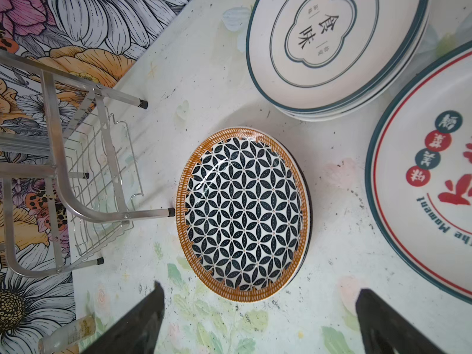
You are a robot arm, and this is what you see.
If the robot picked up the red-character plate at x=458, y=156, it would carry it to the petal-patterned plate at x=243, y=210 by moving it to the left in the frame.
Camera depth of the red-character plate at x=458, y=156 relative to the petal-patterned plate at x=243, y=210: closer.
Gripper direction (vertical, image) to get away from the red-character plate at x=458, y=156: down.
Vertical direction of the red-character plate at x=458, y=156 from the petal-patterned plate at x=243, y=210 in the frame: up
